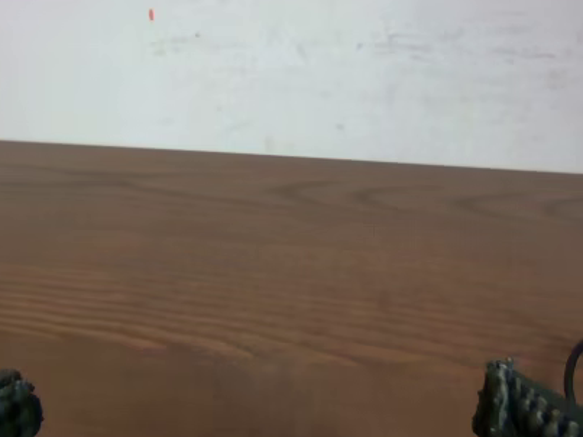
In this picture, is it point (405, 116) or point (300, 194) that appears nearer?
point (300, 194)

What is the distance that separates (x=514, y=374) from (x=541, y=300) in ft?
1.10

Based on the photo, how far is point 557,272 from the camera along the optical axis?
421 millimetres

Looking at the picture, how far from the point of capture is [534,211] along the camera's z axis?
1.699 ft

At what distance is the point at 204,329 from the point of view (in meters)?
0.34

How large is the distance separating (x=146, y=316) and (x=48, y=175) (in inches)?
11.45

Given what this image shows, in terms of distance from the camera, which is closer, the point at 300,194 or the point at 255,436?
the point at 255,436

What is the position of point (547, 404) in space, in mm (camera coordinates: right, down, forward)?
(44, 32, 82)

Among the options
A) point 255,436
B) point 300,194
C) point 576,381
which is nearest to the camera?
point 255,436

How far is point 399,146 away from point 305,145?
11.9 cm

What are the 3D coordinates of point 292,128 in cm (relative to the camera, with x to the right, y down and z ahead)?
(0.0, -11.4, 60.1)

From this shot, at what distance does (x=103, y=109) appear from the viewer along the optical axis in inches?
23.46

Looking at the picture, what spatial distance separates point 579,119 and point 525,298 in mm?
311

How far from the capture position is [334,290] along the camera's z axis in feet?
1.26

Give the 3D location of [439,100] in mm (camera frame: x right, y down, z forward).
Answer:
(175, -141, 580)

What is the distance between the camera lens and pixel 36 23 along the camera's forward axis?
1.793 feet

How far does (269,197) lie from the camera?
516 millimetres

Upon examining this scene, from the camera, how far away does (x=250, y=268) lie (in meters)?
0.40

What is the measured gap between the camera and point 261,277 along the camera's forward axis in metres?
0.39

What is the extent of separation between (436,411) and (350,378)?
5.5cm

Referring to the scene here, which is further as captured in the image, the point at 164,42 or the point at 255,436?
the point at 164,42

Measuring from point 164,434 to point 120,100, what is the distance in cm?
45.2

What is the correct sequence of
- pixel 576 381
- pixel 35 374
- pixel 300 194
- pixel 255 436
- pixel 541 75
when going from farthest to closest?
pixel 541 75, pixel 300 194, pixel 576 381, pixel 35 374, pixel 255 436
